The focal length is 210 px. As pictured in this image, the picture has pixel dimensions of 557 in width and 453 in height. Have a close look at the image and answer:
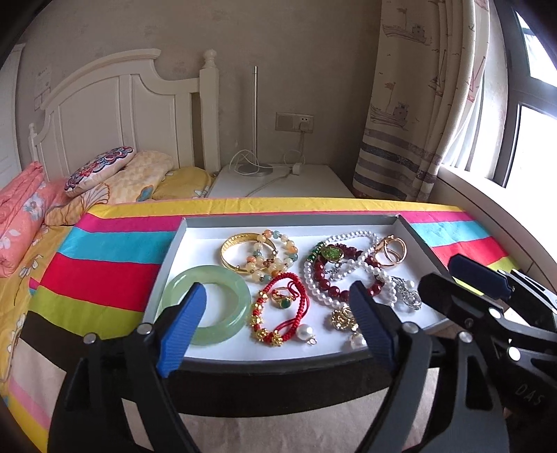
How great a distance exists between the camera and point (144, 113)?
750mm

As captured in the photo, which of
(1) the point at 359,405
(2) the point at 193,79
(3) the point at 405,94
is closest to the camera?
(1) the point at 359,405

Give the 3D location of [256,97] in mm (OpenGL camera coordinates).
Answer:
(-85, 531, -746)

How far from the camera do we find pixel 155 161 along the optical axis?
790 millimetres

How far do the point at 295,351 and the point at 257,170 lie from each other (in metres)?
0.799

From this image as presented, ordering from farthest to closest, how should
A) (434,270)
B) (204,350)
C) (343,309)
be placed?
1. (434,270)
2. (343,309)
3. (204,350)

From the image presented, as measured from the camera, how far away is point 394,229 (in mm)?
270

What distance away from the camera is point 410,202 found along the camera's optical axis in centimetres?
37.9

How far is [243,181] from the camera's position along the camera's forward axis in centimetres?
78.3

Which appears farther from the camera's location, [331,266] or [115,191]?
[115,191]

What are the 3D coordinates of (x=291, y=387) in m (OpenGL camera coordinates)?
(0.010, -0.111, -0.121)

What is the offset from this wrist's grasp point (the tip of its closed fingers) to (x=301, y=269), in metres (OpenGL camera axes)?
(0.025, -0.006, -0.088)

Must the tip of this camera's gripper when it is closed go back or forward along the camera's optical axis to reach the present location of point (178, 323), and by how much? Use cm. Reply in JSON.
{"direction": "back", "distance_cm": 5.6}

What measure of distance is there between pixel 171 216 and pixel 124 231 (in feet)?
0.260

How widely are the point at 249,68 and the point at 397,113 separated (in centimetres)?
62.8

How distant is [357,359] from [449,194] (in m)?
0.558

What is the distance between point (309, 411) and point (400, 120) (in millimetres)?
796

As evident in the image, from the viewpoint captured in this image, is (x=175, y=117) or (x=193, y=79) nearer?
(x=193, y=79)

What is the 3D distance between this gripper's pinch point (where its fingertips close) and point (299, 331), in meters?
0.057

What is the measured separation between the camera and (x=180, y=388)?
0.111 meters

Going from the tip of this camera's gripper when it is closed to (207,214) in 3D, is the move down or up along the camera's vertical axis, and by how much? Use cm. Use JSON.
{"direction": "up", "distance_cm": 5.7}

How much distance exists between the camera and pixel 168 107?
0.756 meters

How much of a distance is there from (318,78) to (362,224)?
0.834m

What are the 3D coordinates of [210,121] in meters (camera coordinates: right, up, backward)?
(-0.289, 0.467, -0.809)

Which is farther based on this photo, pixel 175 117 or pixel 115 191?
pixel 175 117

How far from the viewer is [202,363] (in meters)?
0.110

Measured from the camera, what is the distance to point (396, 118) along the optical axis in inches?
22.96
